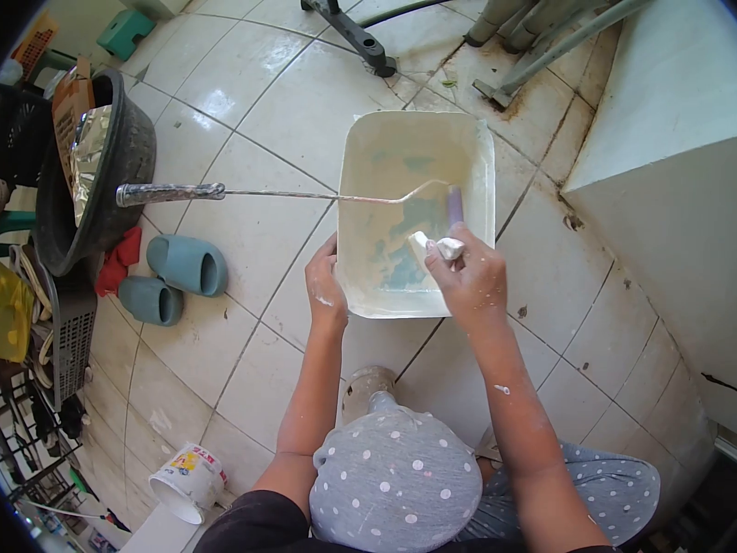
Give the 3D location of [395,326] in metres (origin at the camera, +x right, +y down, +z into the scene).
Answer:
(0.050, 0.094, 0.521)

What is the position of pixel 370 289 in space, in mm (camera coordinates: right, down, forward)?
(3, 23, 531)

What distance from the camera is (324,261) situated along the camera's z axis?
1.222ft

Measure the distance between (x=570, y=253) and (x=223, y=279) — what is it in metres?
0.748

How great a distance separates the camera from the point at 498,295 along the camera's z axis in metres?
0.277

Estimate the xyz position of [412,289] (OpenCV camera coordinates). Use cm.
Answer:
(8.1, 2.5, 52.2)

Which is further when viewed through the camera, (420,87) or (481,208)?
(420,87)

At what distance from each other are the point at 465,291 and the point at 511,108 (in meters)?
0.487

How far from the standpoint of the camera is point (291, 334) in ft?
1.826

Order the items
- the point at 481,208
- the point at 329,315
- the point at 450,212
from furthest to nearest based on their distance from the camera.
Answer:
the point at 450,212 > the point at 481,208 > the point at 329,315

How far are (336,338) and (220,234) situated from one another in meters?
0.380

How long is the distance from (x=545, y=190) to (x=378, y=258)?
38.9 cm

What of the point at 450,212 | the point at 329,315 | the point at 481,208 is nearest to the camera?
the point at 329,315

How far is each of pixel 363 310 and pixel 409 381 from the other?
9.44 inches

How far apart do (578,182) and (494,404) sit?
45.2 centimetres

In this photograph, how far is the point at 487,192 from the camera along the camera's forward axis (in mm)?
387

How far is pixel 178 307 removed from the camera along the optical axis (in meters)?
0.561

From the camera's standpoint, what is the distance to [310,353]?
1.182ft

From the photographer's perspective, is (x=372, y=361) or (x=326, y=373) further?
(x=372, y=361)

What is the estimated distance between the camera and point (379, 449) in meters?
0.178

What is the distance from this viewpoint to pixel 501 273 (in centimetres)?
27.2

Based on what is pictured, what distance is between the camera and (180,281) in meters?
0.497
